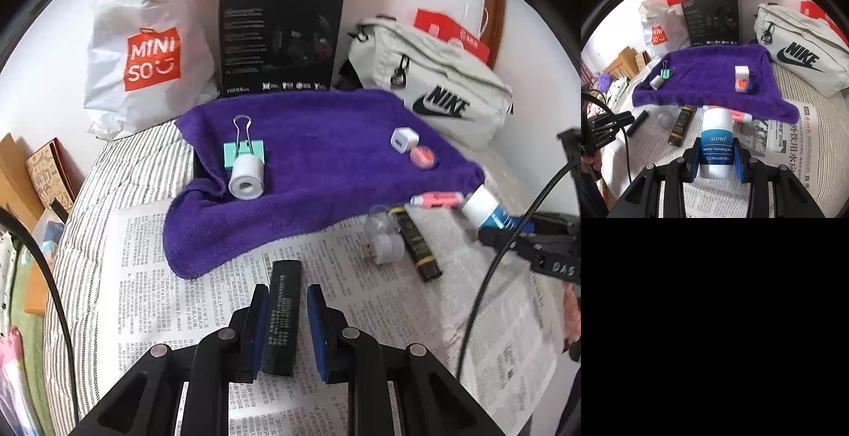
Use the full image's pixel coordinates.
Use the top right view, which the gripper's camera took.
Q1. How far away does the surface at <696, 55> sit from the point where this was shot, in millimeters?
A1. 296 mm

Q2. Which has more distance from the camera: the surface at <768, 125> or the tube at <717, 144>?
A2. the surface at <768, 125>

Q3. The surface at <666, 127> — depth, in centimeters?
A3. 18.4 cm

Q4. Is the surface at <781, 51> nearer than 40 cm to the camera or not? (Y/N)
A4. Y

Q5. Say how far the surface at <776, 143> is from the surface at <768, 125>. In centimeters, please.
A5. 3.4 cm

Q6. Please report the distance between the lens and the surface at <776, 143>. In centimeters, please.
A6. 14.1 cm

